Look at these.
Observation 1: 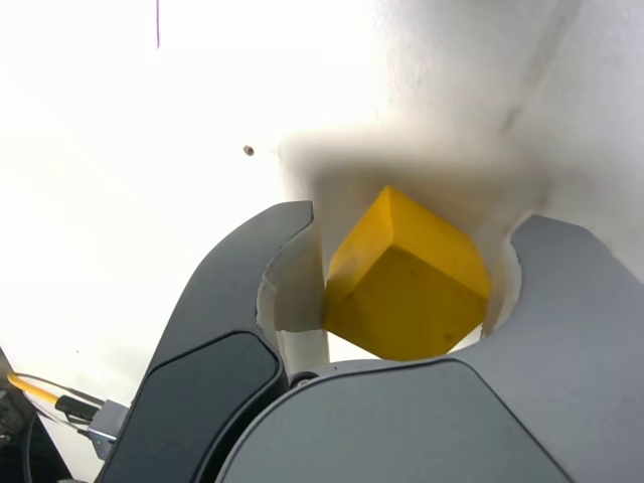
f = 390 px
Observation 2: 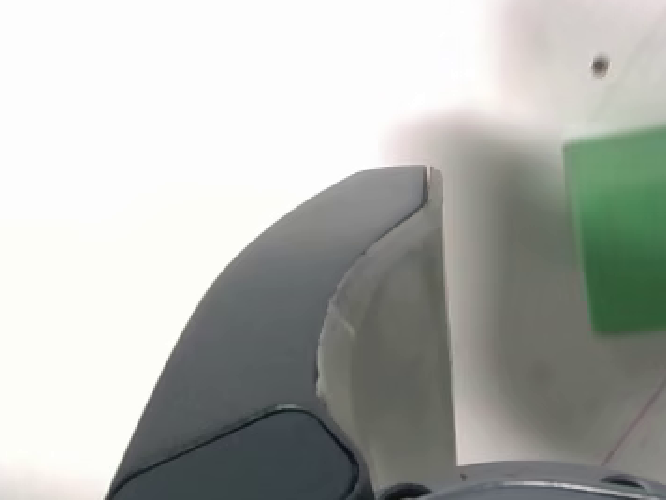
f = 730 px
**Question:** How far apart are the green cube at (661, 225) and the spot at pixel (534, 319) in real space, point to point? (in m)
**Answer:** Around 0.064 m

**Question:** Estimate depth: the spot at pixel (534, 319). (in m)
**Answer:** Around 0.223 m

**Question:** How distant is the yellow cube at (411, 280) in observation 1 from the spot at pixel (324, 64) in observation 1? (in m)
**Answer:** Around 0.075 m

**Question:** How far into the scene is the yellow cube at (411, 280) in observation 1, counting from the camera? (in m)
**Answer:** Around 0.115 m

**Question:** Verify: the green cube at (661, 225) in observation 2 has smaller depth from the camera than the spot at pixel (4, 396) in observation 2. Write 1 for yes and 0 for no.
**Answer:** 1

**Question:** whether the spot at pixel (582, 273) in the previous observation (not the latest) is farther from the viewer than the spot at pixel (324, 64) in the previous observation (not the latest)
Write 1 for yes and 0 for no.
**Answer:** 0

